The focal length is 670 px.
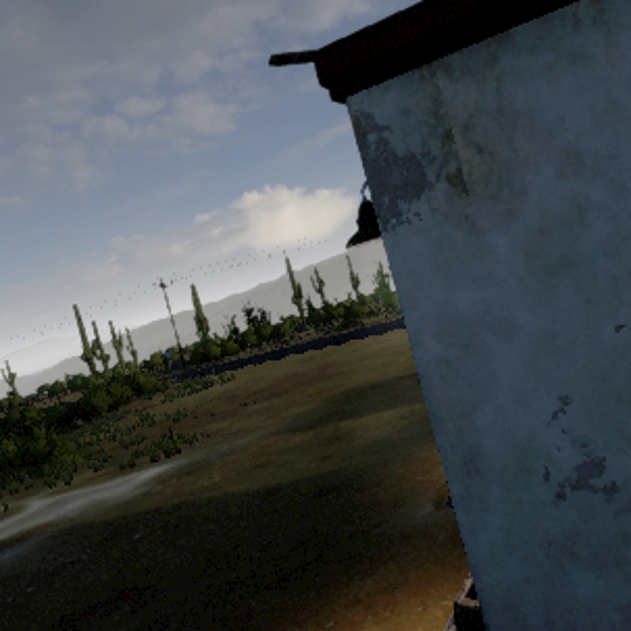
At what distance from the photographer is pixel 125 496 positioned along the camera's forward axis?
16518 millimetres

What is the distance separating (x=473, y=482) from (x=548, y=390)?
0.64m

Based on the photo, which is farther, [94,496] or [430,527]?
[94,496]

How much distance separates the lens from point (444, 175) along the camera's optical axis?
334 centimetres

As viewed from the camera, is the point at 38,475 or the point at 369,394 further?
the point at 38,475

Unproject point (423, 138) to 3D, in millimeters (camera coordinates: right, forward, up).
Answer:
(548, 3354, 893)

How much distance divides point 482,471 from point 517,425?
0.32 metres

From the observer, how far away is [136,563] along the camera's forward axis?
1087 centimetres

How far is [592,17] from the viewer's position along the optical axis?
2.94 meters

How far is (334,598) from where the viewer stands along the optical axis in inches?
280

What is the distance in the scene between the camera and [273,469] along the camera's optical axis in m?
14.7

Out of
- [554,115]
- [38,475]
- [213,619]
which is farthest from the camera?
[38,475]

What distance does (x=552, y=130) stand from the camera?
308 cm

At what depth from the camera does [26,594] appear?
10956mm

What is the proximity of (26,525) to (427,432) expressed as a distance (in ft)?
34.5

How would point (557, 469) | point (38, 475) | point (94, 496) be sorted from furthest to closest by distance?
point (38, 475) → point (94, 496) → point (557, 469)

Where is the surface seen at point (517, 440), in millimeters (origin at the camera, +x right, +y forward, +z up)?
(1028, 3370, -634)

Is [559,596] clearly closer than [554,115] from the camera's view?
No

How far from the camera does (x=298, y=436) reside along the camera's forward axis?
56.7 ft

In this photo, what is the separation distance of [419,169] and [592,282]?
39.6 inches

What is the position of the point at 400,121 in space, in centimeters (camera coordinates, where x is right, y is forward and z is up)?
(44, 339, 99)

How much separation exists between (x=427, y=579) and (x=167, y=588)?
408 cm

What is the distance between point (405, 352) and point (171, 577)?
19.2m
